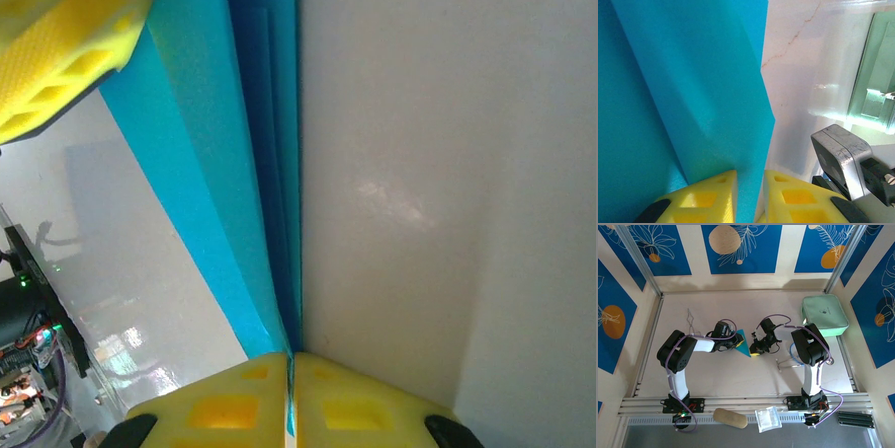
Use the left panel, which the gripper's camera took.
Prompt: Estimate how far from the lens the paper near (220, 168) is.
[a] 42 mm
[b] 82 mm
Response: b

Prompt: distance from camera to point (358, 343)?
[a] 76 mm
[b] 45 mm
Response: a

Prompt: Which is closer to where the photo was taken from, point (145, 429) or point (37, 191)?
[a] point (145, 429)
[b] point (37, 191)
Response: a

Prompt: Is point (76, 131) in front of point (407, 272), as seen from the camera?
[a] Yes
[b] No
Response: b

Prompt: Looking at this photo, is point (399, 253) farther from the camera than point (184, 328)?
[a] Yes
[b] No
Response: b

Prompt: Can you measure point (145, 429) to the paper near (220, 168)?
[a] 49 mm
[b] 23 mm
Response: a

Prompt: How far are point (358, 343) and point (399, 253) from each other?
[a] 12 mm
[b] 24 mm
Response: b

